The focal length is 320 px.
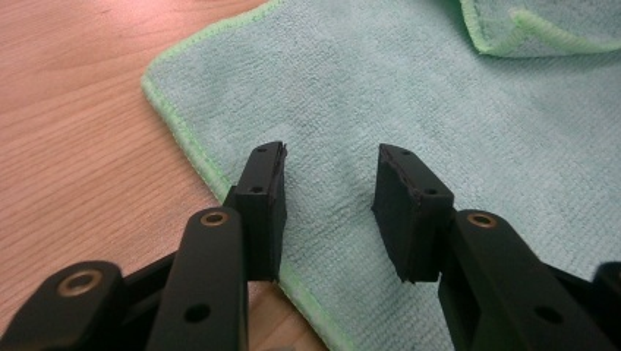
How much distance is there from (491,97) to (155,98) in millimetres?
129

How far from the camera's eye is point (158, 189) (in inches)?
4.28

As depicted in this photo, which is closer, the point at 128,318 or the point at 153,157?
the point at 128,318

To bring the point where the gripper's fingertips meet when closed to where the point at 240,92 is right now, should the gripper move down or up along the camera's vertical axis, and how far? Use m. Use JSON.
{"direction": "up", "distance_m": 0.035}

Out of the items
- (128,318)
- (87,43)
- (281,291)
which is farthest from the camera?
(87,43)

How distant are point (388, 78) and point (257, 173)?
0.248 ft

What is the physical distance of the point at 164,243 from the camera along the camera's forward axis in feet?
0.332

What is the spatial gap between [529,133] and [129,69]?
163 mm

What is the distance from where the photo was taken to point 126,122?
120 millimetres

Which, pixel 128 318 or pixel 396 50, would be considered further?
pixel 396 50

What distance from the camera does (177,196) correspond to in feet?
0.355

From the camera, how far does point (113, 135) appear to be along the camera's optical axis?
117mm

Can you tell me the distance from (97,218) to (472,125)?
0.452ft

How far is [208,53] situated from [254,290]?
0.269ft

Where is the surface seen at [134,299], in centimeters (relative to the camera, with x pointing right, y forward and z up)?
(-3.5, 6.2, -2.5)

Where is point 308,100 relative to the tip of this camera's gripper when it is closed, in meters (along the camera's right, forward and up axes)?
(-0.011, 0.002, 0.034)

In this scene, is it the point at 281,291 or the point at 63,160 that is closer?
the point at 281,291

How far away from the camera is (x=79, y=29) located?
0.138 metres

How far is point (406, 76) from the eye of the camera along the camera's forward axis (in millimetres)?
130

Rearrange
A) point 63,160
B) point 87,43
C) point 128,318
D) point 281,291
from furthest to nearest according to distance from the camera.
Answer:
point 87,43
point 63,160
point 281,291
point 128,318

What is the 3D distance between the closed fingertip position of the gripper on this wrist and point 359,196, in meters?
0.013

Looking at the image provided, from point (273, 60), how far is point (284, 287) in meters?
0.082

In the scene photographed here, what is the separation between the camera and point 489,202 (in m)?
0.106

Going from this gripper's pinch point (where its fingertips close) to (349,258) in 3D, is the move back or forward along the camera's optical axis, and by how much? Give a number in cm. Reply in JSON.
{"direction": "back", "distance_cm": 2.0}

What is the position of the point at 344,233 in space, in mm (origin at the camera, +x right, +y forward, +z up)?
(11, 96, -18)

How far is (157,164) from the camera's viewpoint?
0.113 meters

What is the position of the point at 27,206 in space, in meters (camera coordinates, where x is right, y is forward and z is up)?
(-0.093, 0.104, -0.011)
